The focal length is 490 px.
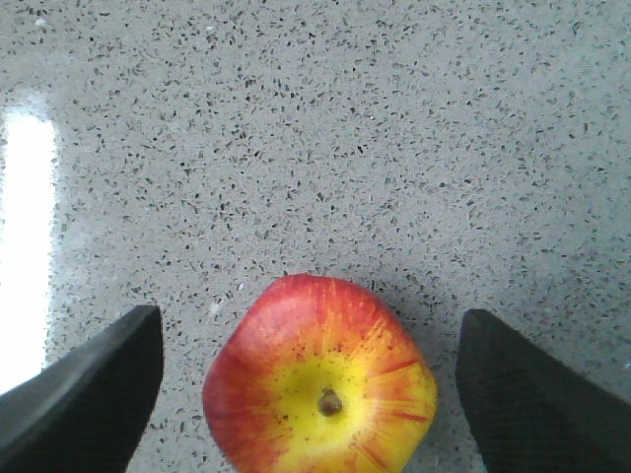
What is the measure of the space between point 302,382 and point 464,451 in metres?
0.10

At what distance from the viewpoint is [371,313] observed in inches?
5.69

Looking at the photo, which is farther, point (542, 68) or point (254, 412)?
point (542, 68)

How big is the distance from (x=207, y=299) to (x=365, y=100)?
4.38 inches

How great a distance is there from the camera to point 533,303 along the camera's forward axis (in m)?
0.21

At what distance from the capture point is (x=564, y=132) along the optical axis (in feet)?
0.73

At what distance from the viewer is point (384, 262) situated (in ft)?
0.69

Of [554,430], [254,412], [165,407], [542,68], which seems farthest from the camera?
[542,68]

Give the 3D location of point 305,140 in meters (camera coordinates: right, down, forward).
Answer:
(-0.004, -0.036, 0.215)

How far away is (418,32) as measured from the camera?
0.732 ft

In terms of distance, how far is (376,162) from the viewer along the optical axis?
21.5 cm

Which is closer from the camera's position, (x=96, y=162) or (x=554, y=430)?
(x=554, y=430)

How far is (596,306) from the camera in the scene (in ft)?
0.70

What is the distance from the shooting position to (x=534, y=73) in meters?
0.22

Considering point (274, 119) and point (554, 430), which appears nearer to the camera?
point (554, 430)

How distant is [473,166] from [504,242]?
36 millimetres

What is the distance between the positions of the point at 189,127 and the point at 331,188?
6.7 cm

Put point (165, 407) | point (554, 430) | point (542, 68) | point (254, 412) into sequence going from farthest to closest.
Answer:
1. point (542, 68)
2. point (165, 407)
3. point (254, 412)
4. point (554, 430)

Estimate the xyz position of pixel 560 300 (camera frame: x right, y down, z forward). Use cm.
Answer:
(10.7, 3.4, 21.2)

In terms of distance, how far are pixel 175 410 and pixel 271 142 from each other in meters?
0.12

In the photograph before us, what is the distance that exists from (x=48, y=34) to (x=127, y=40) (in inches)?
1.34

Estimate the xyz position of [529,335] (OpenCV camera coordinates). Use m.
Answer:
(0.093, 0.049, 0.210)

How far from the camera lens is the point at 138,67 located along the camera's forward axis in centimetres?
21.5
